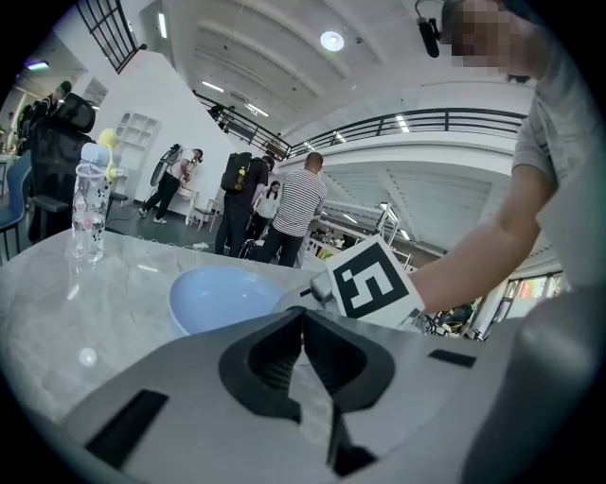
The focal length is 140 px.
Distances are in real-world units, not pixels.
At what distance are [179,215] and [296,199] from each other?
342.5cm

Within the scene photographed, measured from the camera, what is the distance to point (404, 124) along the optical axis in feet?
6.503

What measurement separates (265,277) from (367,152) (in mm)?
2682

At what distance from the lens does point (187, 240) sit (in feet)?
6.629

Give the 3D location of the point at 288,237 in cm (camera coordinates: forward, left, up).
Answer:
(144.0, 13.6, 1.3)

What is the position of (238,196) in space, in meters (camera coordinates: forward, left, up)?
(1.658, 0.793, 0.537)

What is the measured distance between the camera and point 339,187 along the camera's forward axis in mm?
4616

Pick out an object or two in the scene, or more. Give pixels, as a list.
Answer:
- blue plate (222,296)

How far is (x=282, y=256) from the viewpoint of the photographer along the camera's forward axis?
1.500m

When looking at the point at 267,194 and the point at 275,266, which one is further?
the point at 267,194

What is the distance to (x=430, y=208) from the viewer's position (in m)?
2.789

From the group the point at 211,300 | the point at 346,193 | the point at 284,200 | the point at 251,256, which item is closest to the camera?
the point at 211,300

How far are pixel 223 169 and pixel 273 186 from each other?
57.12 inches

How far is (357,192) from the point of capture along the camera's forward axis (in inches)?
175.73

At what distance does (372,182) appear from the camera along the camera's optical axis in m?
3.427

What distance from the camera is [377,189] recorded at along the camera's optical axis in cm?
363.3

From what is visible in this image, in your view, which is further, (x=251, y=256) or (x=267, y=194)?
(x=267, y=194)

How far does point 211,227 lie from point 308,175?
2.718 metres
